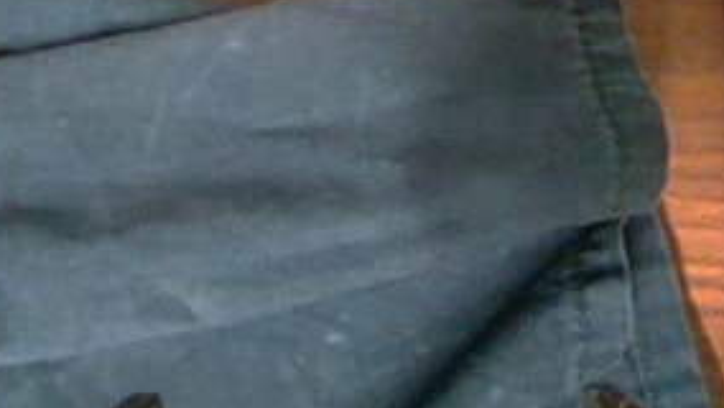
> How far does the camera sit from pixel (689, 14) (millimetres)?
Approx. 191 mm
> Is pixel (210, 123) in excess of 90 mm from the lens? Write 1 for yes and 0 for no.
1
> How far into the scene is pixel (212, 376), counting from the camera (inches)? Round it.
Approx. 8 in
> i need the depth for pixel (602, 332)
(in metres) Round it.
Approx. 0.20 m
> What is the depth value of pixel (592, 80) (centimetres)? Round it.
Approx. 19 cm
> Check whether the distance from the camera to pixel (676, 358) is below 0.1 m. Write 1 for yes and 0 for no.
0
